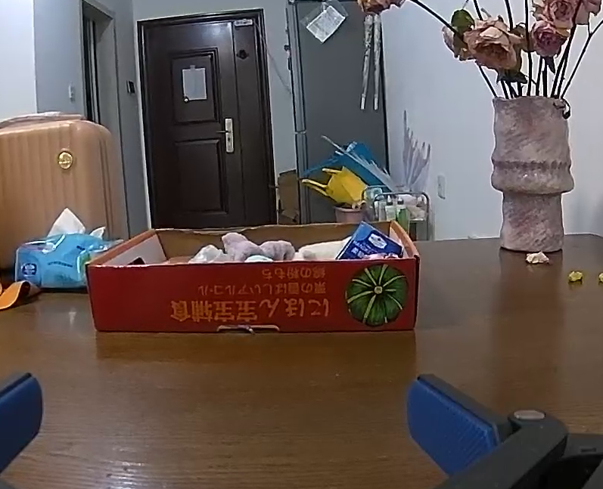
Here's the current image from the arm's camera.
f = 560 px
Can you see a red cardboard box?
Yes.
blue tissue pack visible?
Yes.
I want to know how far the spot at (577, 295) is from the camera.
60.7 cm.
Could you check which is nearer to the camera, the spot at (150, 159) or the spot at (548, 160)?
The spot at (548, 160).
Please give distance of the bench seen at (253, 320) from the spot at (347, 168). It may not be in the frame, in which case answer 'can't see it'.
can't see it
